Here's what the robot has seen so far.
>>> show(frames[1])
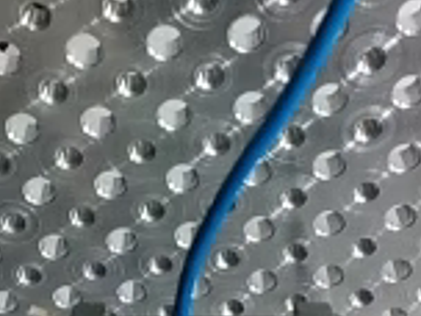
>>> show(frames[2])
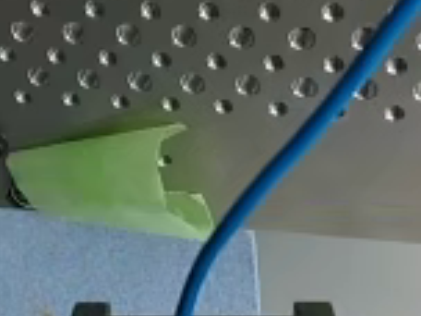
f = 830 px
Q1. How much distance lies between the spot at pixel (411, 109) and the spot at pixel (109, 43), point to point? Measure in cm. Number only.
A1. 10.7

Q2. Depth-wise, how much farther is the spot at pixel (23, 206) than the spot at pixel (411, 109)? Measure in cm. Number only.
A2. 8.2

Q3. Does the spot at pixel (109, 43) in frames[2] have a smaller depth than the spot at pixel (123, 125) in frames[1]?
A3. No

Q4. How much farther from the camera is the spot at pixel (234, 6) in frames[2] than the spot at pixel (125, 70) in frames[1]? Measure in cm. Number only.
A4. 6.4

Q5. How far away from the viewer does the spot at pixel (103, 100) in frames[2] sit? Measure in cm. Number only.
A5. 31.9

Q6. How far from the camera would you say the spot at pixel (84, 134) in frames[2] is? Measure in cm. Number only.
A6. 33.5

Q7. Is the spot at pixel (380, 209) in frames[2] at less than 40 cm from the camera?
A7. Yes

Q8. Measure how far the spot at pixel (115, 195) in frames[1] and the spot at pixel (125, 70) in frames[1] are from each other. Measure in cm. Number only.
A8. 3.9

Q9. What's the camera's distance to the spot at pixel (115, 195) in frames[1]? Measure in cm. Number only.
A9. 23.3

